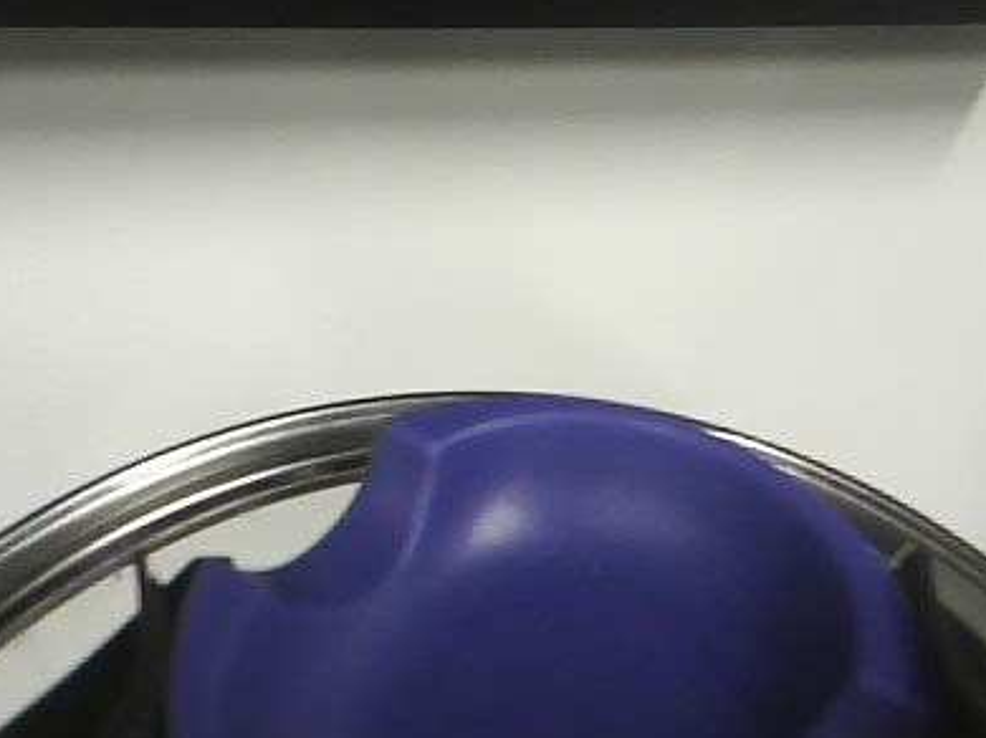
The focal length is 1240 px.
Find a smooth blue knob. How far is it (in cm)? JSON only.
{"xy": [580, 701], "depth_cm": 10.6}
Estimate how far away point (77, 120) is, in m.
0.366
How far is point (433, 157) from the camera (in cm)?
40.8
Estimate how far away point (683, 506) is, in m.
0.117
